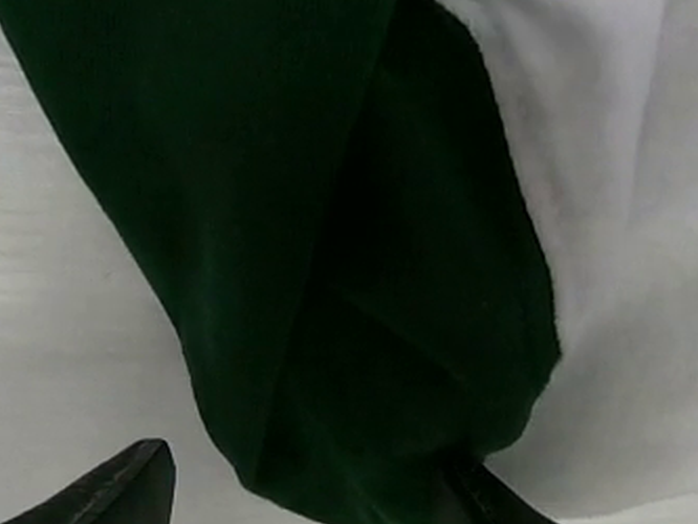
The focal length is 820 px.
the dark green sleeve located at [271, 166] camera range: 13 cm
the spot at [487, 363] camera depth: 14 cm
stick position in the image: no stick in view
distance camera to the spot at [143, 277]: 16 cm
